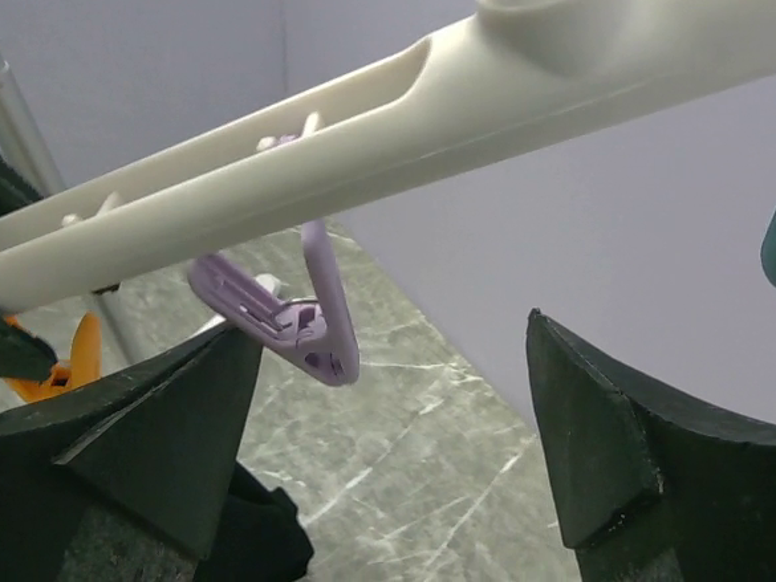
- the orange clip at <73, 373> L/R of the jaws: left
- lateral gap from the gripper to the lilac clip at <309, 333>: left by 1.7 centimetres
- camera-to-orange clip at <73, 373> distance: 15.6 centimetres
